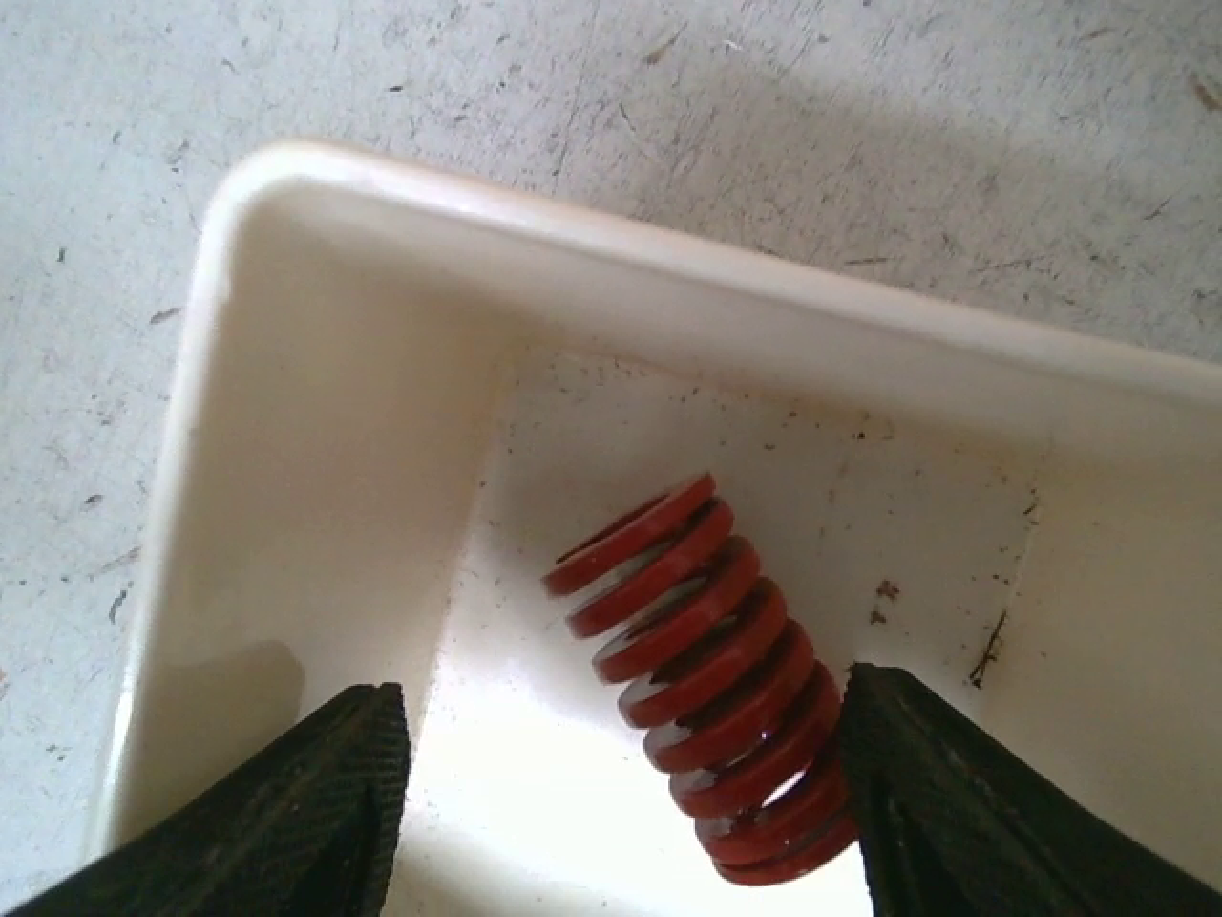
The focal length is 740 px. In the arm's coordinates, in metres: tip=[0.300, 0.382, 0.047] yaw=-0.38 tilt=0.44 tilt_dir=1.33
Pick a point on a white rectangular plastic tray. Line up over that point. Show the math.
White rectangular plastic tray: pixel (884, 415)
Going straight down, the gripper lands at: (615, 696)
Gap right in the image ~ 0.043 m
Gap up in the image ~ 0.039 m
Image right, in the arm's axes = (cos(yaw), sin(yaw)) = (cos(-0.38), sin(-0.38)) = (0.929, -0.371)
Image up, in the arm's axes = (-sin(yaw), cos(yaw)) = (0.371, 0.929)
Move = gap right * image right + gap up * image up = 0.043 * (0.929, -0.371) + 0.039 * (0.371, 0.929) = (0.054, 0.020) m
Goal = tip + move = (0.300, 0.382) + (0.054, 0.020) = (0.354, 0.402) m
Distance to move = sqrt(0.054**2 + 0.020**2) = 0.058 m
Lined up already (within 0.02 m)? 0.058 >= 0.02, so no
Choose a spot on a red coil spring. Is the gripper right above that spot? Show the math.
Red coil spring: pixel (736, 702)
Going straight down, the gripper lands at: (615, 696)
Gap right in the image ~ 0.016 m
Gap up in the image ~ 0.000 m
Image right, in the arm's axes = (cos(yaw), sin(yaw)) = (cos(-0.38), sin(-0.38)) = (0.929, -0.371)
Image up, in the arm's axes = (-sin(yaw), cos(yaw)) = (0.371, 0.929)
Move = gap right * image right + gap up * image up = 0.016 * (0.929, -0.371) + 0.000 * (0.371, 0.929) = (0.015, -0.006) m
Goal = tip + move = (0.300, 0.382) + (0.015, -0.006) = (0.315, 0.376) m
Distance to move = sqrt(0.015**2 + (-0.006)**2) = 0.016 m
Lined up (within 0.02 m)? 0.016 < 0.02, so yes
